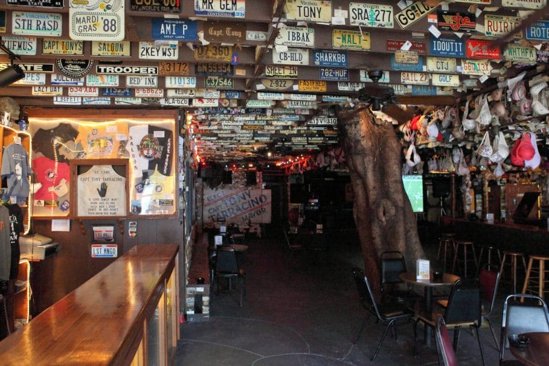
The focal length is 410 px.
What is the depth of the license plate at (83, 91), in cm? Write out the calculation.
Edge pixels: (67, 91), (98, 92)
Real size ≈ 36.2 cm
Size in the image = √((98 - 67)² + (92 - 91)²) = 31 px
Depth = focal length · real size / size in the image = 410 · 36.2 / 31 = 478.8 cm
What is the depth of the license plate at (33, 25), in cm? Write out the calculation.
Edge pixels: (11, 22), (62, 25)
Real size ≈ 38.5 cm
Size in the image = √((62 - 11)² + (25 - 22)²) = 51 px
Depth = focal length · real size / size in the image = 410 · 38.5 / 51 = 309.5 cm
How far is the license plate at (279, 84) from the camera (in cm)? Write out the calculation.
Edge pixels: (261, 83), (293, 84)
Real size ≈ 36.6 cm
Size in the image = √((293 - 261)² + (84 - 83)²) = 32 px
Depth = focal length · real size / size in the image = 410 · 36.6 / 32 = 468.9 cm
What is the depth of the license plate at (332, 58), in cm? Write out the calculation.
Edge pixels: (312, 57), (348, 59)
Real size ≈ 34.2 cm
Size in the image = √((348 - 312)² + (59 - 57)²) = 36 px
Depth = focal length · real size / size in the image = 410 · 34.2 / 36 = 389.5 cm
